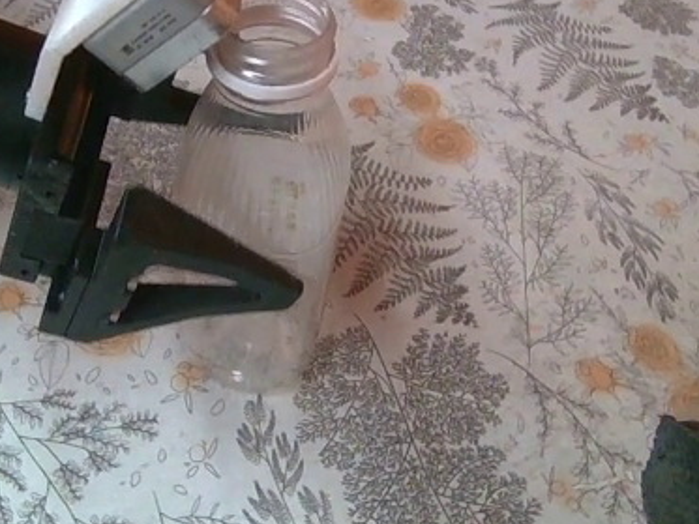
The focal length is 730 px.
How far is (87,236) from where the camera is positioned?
229 mm

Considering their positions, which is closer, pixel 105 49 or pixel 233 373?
pixel 105 49

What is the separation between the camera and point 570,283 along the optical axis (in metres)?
0.420

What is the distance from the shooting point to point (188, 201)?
0.258 m

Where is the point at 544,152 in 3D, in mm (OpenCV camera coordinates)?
(125, -71, 480)

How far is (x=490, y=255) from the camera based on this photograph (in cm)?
42.4

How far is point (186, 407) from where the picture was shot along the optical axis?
347 millimetres

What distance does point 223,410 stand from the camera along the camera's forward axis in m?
0.348

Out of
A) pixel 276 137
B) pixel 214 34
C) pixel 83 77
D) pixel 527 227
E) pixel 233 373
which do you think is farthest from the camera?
pixel 527 227

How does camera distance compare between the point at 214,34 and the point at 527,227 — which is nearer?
the point at 214,34

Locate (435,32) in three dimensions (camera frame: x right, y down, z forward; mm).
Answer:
(64, -171, 540)

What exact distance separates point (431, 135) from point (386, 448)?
0.702 feet

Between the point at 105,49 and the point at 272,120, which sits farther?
the point at 272,120

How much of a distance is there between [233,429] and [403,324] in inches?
4.15

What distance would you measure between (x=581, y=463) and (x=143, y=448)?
205mm

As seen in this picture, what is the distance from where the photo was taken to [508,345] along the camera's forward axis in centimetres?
39.1

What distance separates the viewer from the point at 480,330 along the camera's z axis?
1.293 feet

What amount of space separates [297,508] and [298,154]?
0.544 ft

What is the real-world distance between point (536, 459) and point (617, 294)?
115 millimetres

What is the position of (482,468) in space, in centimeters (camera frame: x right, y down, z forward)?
(6.1, 9.6, 35.0)

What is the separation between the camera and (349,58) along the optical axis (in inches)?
20.13

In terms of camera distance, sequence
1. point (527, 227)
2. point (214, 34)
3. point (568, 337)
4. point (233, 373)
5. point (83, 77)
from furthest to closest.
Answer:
point (527, 227) > point (568, 337) > point (233, 373) > point (83, 77) > point (214, 34)

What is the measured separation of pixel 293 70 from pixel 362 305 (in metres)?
0.192
